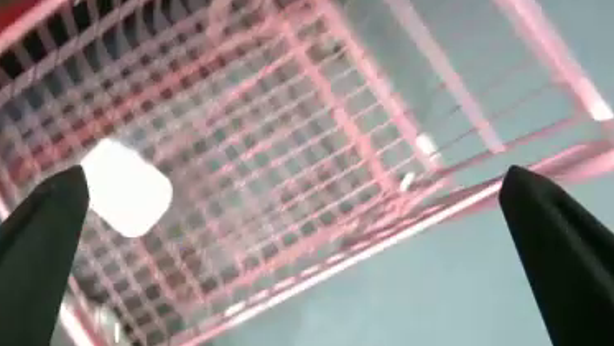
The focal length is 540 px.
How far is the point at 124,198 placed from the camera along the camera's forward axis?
0.49 metres

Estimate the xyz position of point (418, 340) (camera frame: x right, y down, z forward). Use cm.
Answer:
(21.8, 33.2, 108.7)

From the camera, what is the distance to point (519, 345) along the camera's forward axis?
1.12 metres

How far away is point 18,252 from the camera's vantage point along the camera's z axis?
91 millimetres

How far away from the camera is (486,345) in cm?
110.9

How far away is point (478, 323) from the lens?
1.11 metres

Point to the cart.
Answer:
[269, 89]

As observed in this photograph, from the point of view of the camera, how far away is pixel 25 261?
0.09 meters

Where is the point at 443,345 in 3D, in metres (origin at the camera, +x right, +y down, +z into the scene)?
(0.267, 0.342, 1.094)

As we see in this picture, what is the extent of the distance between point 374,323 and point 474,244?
0.25 m

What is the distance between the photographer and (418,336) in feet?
3.56

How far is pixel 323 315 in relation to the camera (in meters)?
1.06
